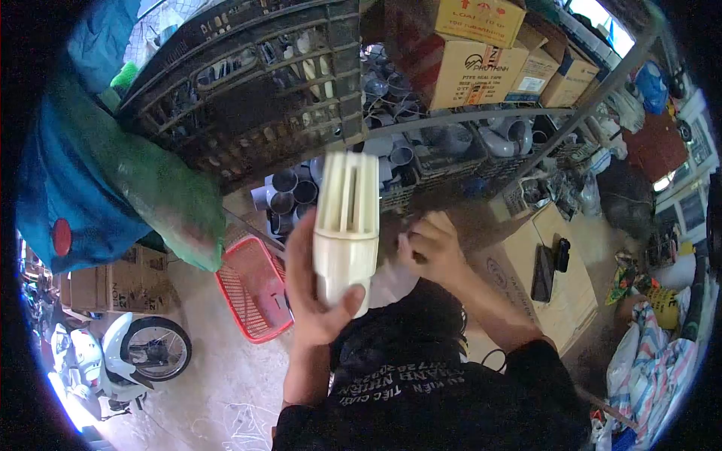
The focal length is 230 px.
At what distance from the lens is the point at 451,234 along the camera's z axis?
306 millimetres

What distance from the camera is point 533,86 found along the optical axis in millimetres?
433

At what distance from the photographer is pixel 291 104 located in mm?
285

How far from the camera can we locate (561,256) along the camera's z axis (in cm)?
55.7

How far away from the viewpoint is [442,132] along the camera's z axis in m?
1.11

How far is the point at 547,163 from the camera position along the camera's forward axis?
3.512 feet

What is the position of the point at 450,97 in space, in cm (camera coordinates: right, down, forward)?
(17.2, -28.1, 43.1)

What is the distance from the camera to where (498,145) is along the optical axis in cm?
95.6

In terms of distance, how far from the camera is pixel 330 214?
0.668ft

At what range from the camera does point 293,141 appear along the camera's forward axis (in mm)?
361

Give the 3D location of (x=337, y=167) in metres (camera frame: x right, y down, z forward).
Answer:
(-0.031, -0.052, 0.200)

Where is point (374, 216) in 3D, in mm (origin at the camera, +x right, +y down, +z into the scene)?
(2, -8, 215)
